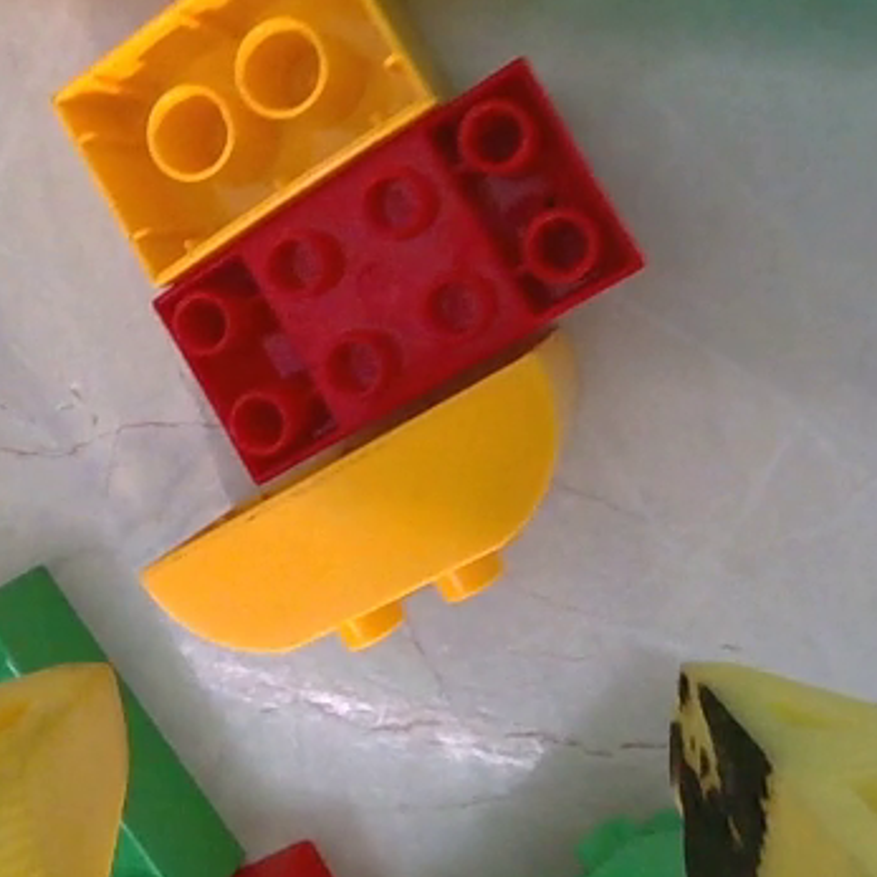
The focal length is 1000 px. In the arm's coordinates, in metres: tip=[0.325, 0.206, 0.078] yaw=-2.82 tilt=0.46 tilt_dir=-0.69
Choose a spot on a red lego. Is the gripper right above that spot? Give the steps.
Red lego: pixel (395, 281)
Spot straight below the gripper: (465, 595)
Error right in the picture ≈ -0.011 m
Error up in the picture ≈ 0.040 m
Picture right, in the arm's axes = (cos(yaw), sin(yaw)) = (cos(-2.82), sin(-2.82)) = (-0.949, -0.316)
Picture up, in the arm's axes = (-sin(yaw), cos(yaw)) = (0.316, -0.949)
Move = error right × picture right + error up × picture up = -0.011 × (-0.949, -0.316) + 0.040 × (0.316, -0.949) = (0.023, -0.034) m
Goal = tip + move = (0.325, 0.206) + (0.023, -0.034) = (0.348, 0.172) m
Distance to move = √(0.023² + (-0.034)²) = 0.041 m
Lined up (within 0.02 m)? 0.041 ≥ 0.02, so no
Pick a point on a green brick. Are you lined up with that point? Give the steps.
Green brick: pixel (175, 863)
Spot straight below the gripper: (465, 595)
Error right in the picture ≈ -0.052 m
Error up in the picture ≈ -0.054 m
Picture right, in the arm's axes = (cos(yaw), sin(yaw)) = (cos(-2.82), sin(-2.82)) = (-0.949, -0.316)
Picture up, in the arm's axes = (-sin(yaw), cos(yaw)) = (0.316, -0.949)
Move = error right × picture right + error up × picture up = -0.052 × (-0.949, -0.316) + (-0.054) × (0.316, -0.949) = (0.032, 0.068) m
Goal = tip + move = (0.325, 0.206) + (0.032, 0.068) = (0.357, 0.274) m
Distance to move = √(0.032² + 0.068²) = 0.075 m
Lined up (within 0.02 m)? 0.075 ≥ 0.02, so no
